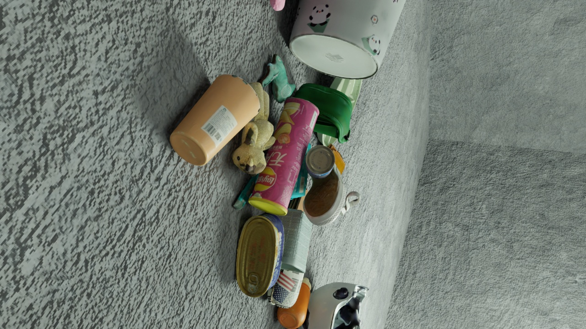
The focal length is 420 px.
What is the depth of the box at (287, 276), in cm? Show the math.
Opposite edges: (307, 245), (281, 307)
True span ≈ 14.5 cm
Span in the image = √((307 − 281)² + (307 − 245)²) = 67 px
Distance = focal length × true span / span in the image = 420 × 14.5 / 67 = 90.9 cm
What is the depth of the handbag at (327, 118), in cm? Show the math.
Opposite edges: (293, 96), (350, 120)
True span ≈ 13.0 cm
Span in the image = √((350 − 293)² + (120 − 96)²) = 62 px
Distance = focal length × true span / span in the image = 420 × 13.0 / 62 = 88.1 cm
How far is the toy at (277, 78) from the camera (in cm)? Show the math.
Opposite edges: (267, 65), (293, 92)
True span ≈ 7.1 cm
Span in the image = √((293 − 267)² + (92 − 65)²) = 37 px
Distance = focal length × true span / span in the image = 420 × 7.1 / 37 = 80.6 cm
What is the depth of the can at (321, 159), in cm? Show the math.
Opposite edges: (320, 145), (320, 178)
True span ≈ 6.5 cm
Span in the image = 178 − 145 = 33 px
Distance = focal length × true span / span in the image = 420 × 6.5 / 33 = 82.7 cm
